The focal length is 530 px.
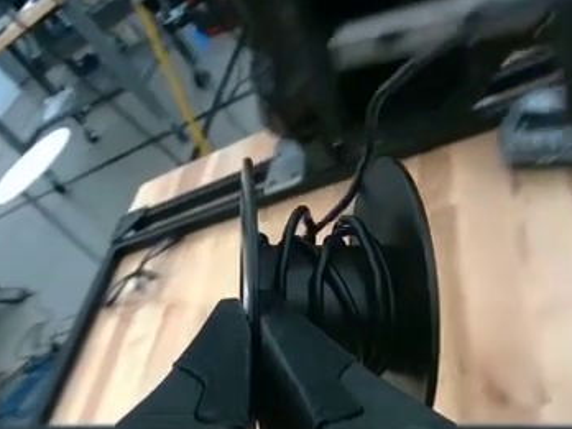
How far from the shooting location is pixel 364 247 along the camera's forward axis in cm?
13.4

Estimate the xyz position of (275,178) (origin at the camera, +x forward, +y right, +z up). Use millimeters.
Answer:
(675, -16, 45)

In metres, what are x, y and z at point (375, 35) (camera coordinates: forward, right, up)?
(0.144, 0.022, 0.046)

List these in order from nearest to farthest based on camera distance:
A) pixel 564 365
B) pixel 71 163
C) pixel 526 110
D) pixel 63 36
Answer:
pixel 564 365, pixel 526 110, pixel 63 36, pixel 71 163

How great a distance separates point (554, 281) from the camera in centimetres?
42.5

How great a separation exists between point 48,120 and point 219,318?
3435 millimetres

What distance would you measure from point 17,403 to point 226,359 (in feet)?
7.706

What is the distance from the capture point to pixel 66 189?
337.3 cm

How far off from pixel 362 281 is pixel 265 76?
45.4 centimetres

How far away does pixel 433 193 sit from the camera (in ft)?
1.816

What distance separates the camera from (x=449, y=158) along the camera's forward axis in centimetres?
57.4

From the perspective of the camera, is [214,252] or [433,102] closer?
[433,102]

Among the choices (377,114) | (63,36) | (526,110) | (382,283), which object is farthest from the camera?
(63,36)

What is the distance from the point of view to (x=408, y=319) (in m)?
0.122

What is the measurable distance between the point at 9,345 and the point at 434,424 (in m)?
2.749

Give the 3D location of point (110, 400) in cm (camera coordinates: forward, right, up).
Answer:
(58.4, -20.1, -21.5)

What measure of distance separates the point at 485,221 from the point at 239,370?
460mm

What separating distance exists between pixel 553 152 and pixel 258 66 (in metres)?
0.275

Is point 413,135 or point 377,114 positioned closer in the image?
point 377,114

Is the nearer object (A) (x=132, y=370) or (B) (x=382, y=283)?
(B) (x=382, y=283)

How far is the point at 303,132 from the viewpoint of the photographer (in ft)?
2.030

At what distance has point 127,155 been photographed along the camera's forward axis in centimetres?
322.2

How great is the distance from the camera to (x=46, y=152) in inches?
74.15
